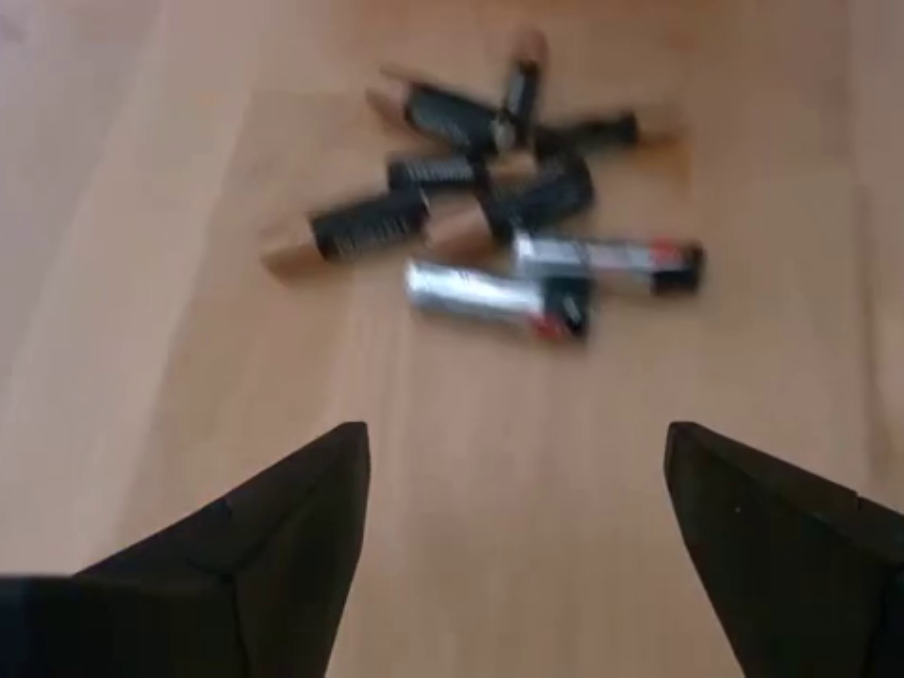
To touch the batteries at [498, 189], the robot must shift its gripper 0.1 in to the left, 1.5 in up and 3.2 in forward.
